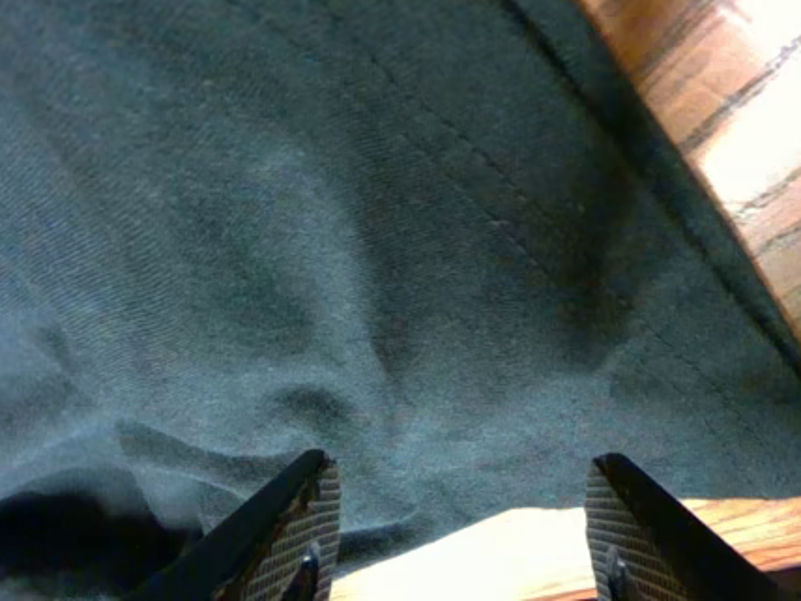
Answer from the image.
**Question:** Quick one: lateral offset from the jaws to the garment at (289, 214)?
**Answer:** Looks like 23mm left.

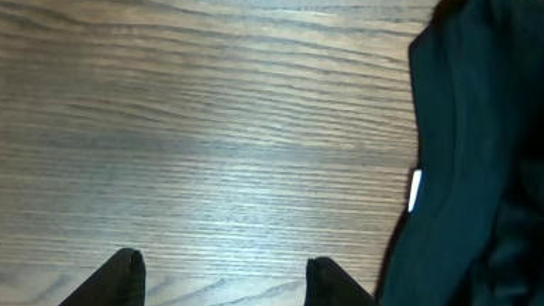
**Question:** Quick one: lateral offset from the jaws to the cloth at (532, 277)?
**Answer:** Looks like 193mm right.

